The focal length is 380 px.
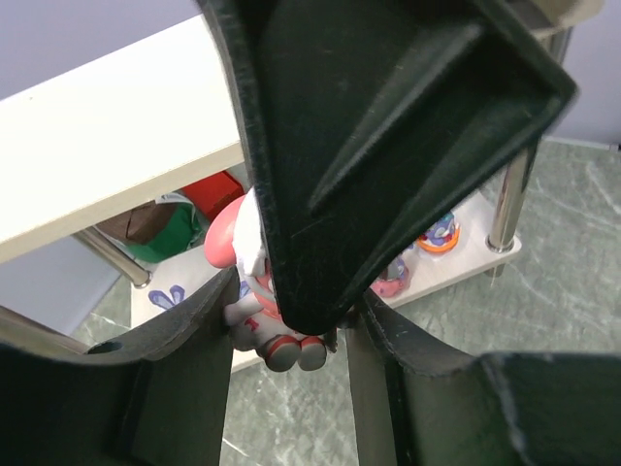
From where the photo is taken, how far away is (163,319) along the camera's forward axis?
0.09 m

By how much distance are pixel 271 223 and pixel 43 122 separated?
31.2 centimetres

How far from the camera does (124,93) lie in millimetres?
292

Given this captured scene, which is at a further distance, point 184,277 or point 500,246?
point 184,277

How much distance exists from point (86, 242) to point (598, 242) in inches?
25.34

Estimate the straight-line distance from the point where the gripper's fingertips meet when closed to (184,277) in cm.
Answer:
43.0

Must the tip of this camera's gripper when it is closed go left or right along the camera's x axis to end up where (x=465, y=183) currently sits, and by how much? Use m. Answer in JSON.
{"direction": "right", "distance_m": 0.039}

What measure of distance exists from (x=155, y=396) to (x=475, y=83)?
83 mm

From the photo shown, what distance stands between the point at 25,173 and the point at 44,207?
51 mm

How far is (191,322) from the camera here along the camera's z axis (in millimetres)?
92

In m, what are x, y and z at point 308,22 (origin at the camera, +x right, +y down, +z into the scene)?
(0.000, -0.037, 0.066)

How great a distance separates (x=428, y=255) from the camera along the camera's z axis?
0.46m

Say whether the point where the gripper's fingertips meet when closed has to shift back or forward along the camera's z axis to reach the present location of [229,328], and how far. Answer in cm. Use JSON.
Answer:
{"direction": "back", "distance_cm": 2.9}

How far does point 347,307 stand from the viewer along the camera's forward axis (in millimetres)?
98

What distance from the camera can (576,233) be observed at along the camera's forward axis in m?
0.49

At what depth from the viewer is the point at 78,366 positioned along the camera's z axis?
0.04 metres

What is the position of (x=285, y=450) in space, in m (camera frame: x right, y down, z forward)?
(-0.027, 0.251, 0.440)

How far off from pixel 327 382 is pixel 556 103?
0.45 meters

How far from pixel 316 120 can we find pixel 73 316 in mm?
696

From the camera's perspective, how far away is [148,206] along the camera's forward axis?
578 mm

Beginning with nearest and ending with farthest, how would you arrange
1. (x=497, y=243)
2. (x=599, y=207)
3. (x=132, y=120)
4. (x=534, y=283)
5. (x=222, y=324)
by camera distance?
(x=222, y=324) → (x=132, y=120) → (x=497, y=243) → (x=534, y=283) → (x=599, y=207)

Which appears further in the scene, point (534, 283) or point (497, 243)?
point (534, 283)

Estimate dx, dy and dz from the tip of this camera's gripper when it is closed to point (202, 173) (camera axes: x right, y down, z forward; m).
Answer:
(-0.058, -0.055, 0.079)

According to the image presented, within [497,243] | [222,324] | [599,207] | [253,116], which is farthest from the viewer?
[599,207]

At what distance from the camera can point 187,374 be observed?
0.08 meters

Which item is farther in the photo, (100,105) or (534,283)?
(534,283)

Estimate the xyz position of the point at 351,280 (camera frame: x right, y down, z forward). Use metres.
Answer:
(0.010, 0.011, 0.094)
